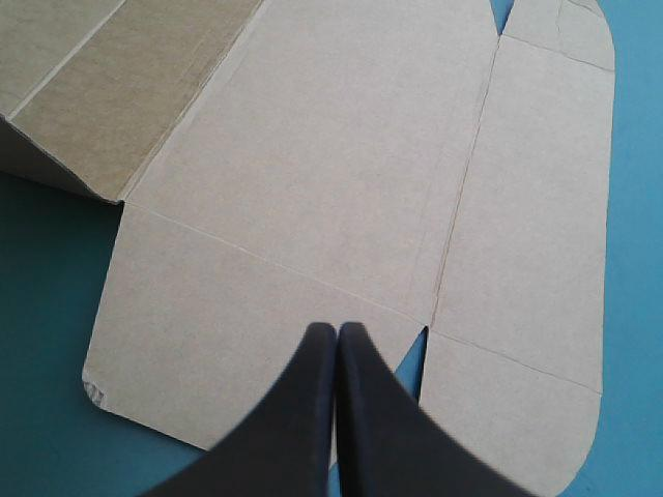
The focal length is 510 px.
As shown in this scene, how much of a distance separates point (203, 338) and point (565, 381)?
196 millimetres

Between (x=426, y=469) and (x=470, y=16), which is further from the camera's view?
(x=470, y=16)

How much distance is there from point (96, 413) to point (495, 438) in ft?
0.639

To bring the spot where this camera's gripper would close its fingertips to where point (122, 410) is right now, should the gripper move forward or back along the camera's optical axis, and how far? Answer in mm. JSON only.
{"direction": "forward", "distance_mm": 119}

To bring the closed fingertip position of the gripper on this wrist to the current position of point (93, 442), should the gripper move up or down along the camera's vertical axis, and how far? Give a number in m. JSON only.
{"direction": "down", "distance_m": 0.067}

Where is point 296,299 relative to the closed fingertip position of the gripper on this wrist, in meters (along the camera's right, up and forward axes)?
(-0.020, -0.009, 0.160)

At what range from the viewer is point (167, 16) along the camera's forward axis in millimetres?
378

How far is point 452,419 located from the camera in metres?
0.263

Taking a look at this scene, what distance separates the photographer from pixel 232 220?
30.1 centimetres

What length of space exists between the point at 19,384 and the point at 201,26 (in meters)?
0.264

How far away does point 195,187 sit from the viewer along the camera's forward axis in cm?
30.8

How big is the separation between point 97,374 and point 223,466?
212mm

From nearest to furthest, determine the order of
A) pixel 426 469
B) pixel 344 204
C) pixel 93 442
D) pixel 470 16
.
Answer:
pixel 426 469 → pixel 93 442 → pixel 344 204 → pixel 470 16

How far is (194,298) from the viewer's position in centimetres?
27.4

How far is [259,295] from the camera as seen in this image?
280 mm

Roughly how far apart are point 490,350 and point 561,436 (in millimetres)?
54

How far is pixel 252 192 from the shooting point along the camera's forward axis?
0.313 metres

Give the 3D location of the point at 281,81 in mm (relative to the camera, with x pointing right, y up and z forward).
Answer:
(-35, 101, 362)

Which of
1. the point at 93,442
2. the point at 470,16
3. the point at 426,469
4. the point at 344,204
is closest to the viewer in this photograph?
the point at 426,469

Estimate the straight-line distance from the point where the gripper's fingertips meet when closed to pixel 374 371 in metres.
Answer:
0.029

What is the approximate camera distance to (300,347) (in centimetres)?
10.4

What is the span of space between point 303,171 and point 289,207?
29mm

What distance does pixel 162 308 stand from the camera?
10.59 inches

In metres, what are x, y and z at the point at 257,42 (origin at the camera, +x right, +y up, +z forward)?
(-0.054, 0.134, 0.378)

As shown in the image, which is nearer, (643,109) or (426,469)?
(426,469)

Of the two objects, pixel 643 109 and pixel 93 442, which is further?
pixel 643 109

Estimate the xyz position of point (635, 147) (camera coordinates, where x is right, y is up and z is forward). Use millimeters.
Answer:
(227, 57, 384)
